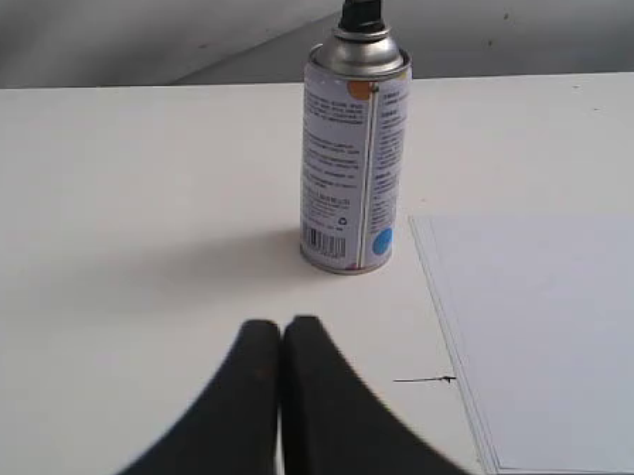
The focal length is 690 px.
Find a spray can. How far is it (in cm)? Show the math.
Position in the image: (353, 157)
Endpoints: (302, 130), (404, 135)
Apparent size = √((404 - 302)² + (135 - 130)²) = 102 px
Real size ≈ 5.7 cm
Distance from the camera = focal length × real size / apparent size = 690 × 5.7 / 102 = 38.6 cm
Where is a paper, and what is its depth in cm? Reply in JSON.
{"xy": [597, 334], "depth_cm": 38.6}
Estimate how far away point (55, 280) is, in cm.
42.7
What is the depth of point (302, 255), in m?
0.448
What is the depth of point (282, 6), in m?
0.732
